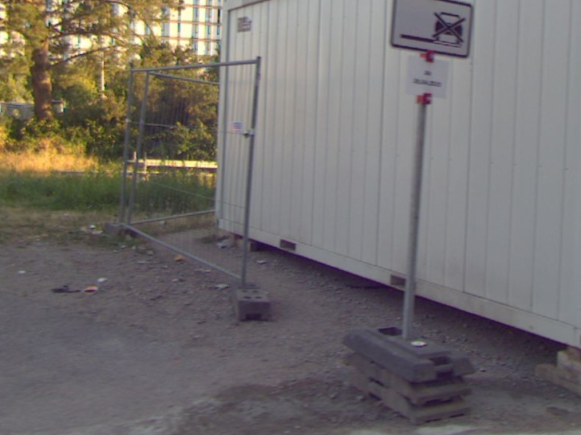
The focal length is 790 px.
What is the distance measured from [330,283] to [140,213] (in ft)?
16.2

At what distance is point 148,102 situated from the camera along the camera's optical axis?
26.2 m

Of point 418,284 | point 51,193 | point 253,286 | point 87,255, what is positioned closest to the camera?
point 418,284

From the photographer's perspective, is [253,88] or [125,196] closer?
[253,88]

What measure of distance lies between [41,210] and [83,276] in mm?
4697

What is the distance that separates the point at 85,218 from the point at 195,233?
2686 millimetres

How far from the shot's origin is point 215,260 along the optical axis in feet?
27.3

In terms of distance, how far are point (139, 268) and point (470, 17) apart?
436 cm

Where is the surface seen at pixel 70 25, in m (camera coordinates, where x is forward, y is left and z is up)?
(25.20, 6.97, 5.90)

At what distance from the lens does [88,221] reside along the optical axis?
9.47 m

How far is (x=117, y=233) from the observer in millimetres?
9899

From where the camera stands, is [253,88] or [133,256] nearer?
[253,88]

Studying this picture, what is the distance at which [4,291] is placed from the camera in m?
6.78

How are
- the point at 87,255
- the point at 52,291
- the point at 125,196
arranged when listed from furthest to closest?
the point at 125,196 > the point at 87,255 > the point at 52,291

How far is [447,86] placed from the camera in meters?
4.93

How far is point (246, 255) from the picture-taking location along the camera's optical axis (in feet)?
24.9

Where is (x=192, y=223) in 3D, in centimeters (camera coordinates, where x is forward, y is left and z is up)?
(882, 106, -5)

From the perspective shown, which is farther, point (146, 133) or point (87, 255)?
point (146, 133)

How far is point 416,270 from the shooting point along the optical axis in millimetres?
5124

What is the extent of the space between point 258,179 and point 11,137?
56.1 feet

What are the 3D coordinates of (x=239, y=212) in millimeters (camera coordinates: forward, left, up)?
(7808, 495, 56)

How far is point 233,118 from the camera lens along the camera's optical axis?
785cm

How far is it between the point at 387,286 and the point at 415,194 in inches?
27.0
